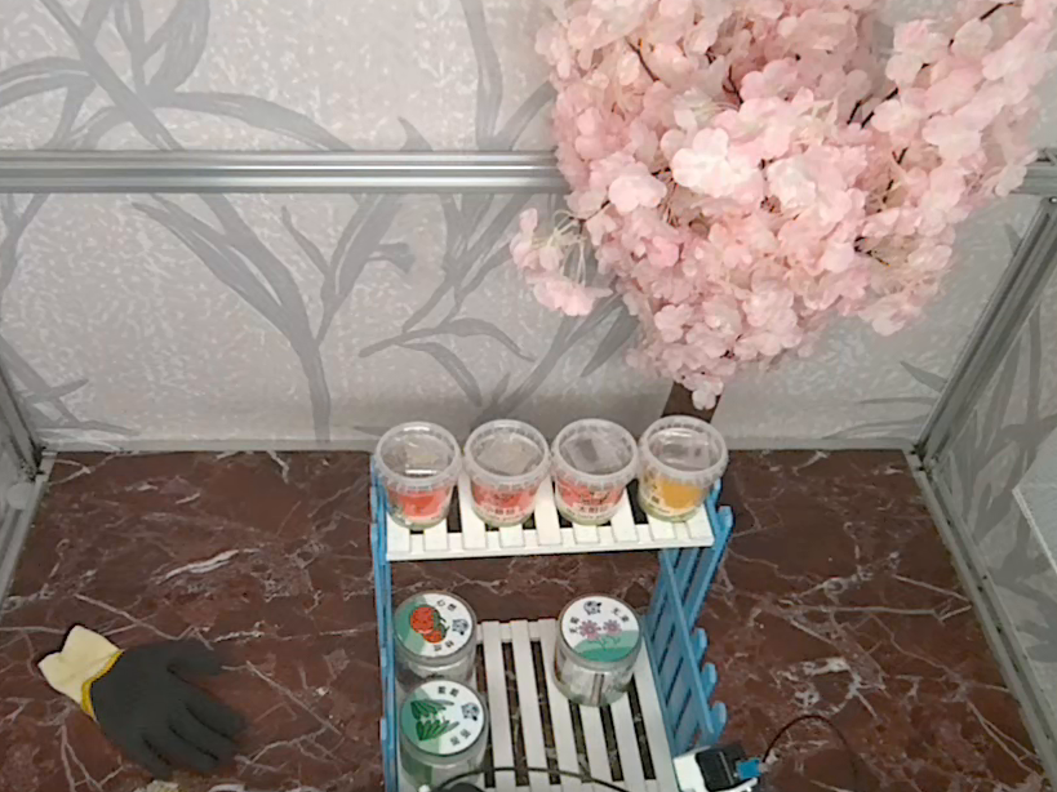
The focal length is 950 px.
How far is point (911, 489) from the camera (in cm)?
119.9
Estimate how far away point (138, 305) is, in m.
1.111
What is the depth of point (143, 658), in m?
1.024
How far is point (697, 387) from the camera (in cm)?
94.1
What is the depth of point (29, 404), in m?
1.211
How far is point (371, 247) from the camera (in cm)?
105.9
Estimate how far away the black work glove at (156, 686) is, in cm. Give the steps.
True span ≈ 13.2 cm
Edge pixels: (113, 733), (199, 640)
Span in the image = √((199 - 113)² + (733 - 640)²) = 127 px
Depth = focal length × true span / span in the image = 950 × 13.2 / 127 = 98.7 cm
